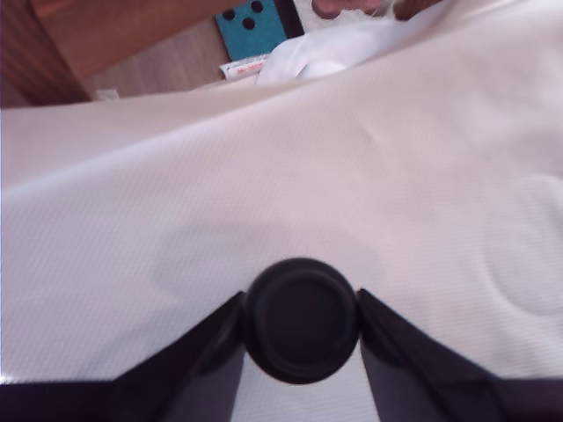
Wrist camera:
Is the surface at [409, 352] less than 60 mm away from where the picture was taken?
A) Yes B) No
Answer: B
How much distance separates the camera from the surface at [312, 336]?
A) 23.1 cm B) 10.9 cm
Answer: B
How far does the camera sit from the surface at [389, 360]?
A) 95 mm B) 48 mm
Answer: A
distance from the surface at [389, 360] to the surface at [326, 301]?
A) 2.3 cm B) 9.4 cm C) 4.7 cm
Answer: A
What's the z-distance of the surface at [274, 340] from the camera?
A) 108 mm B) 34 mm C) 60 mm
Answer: A
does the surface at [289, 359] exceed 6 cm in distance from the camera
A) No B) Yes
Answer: B
